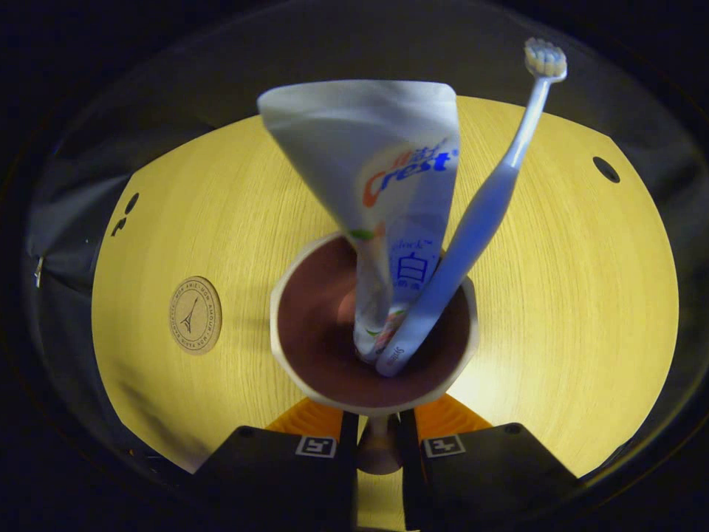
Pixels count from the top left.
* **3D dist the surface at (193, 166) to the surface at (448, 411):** 17.0 in
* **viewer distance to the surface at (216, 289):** 8.0 in
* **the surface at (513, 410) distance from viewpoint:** 4.9 in
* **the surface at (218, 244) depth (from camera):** 8.5 in
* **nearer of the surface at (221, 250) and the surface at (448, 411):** The surface at (448, 411)
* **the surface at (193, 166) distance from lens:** 10.8 in
